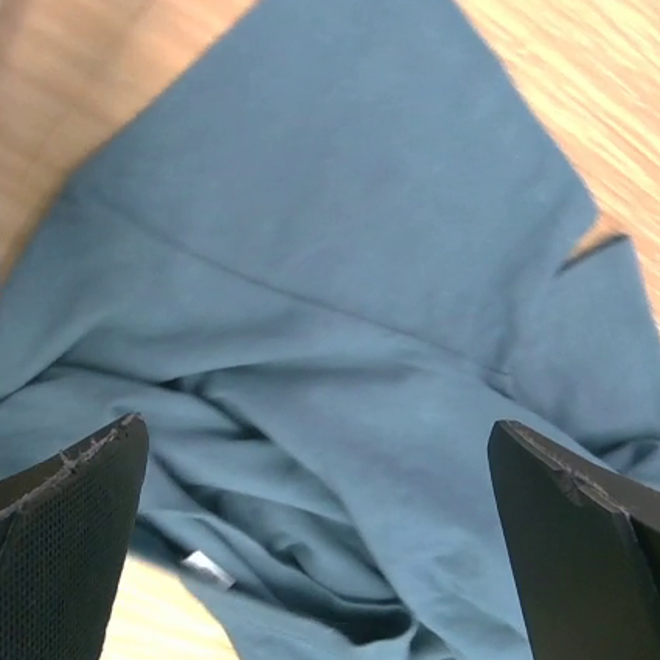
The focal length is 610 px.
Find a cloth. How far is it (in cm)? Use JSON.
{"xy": [309, 269], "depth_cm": 30.0}
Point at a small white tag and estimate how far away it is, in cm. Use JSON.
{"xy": [196, 561], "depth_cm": 28.6}
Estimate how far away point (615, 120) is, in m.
0.330
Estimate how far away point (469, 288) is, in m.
0.324
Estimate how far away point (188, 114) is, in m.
0.273
